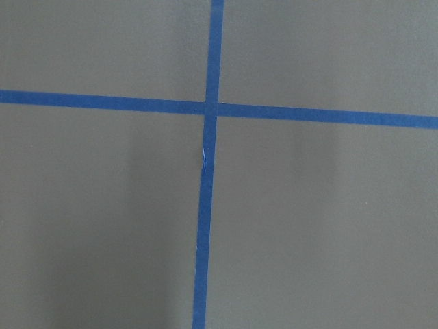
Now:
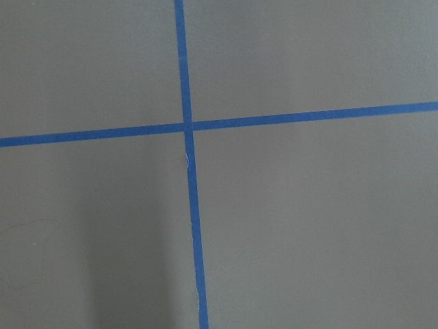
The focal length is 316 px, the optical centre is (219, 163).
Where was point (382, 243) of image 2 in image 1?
out of view
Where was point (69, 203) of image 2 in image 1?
[26, 195]
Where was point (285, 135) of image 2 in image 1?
[344, 140]
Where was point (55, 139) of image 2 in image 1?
[18, 100]
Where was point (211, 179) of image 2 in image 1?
[234, 187]
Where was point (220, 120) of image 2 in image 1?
[257, 107]
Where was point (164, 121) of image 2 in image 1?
[178, 97]
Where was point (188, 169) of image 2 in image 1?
[203, 169]
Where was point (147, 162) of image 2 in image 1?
[146, 151]
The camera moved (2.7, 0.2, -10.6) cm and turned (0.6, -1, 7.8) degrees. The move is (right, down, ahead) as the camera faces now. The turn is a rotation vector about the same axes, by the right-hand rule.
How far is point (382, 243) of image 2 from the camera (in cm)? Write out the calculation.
Match in image 1: out of view, so can't triangulate
Estimated depth ≈ 35.8 cm
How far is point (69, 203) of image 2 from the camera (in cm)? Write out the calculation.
Match in image 1: (26, 195)
Lens distortion: small
With the camera's turn undone = (26, 195) rotated by (-0.6, 1, -7.8) degrees = (39, 223)
Shift in x = 39 - 69 = -30 px
Pixels from centre = 39 - 219 = -180 px
Depth = (focal length · move right - pixels from centre · move ahead) / shift = (316 · 2.7 - (-180) · (-10.6)) / (-30) = (853.2 - 1908) / (-30) = -1054.8 / (-30) = 35.2 cm
